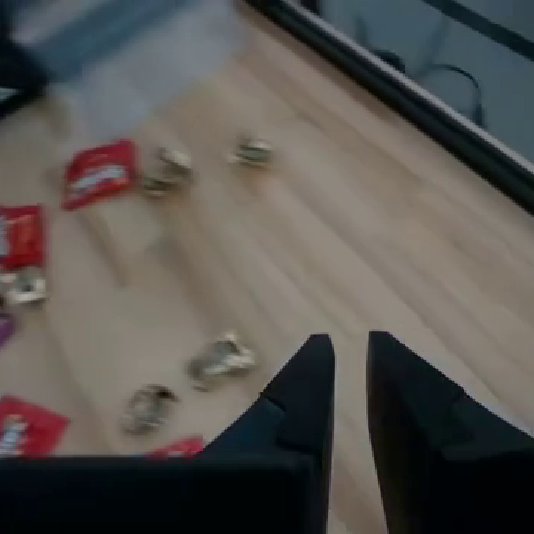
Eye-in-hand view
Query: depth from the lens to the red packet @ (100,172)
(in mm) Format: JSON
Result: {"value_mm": 508}
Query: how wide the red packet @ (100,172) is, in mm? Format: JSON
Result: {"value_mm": 79}
